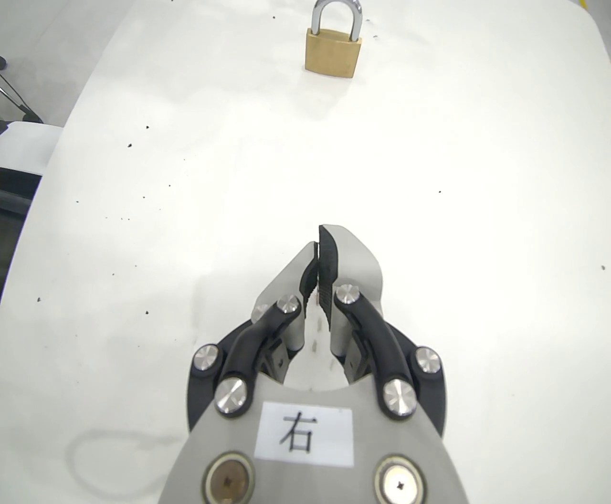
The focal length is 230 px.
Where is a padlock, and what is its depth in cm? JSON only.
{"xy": [334, 51], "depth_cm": 18.5}
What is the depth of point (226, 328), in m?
0.153
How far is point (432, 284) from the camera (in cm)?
16.8
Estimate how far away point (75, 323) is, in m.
0.149
